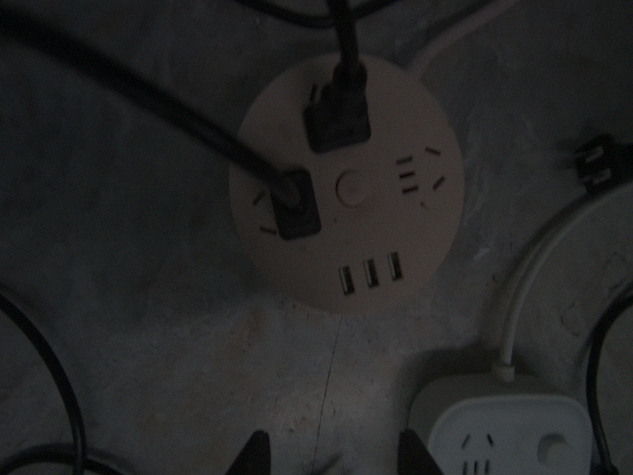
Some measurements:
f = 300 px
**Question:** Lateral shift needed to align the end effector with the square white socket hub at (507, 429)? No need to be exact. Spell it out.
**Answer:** Nine centimetres to the right

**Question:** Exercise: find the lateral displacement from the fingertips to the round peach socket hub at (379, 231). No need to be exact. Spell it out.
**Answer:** Two centimetres to the right

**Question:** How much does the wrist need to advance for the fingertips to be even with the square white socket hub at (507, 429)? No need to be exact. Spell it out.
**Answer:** Four centimetres

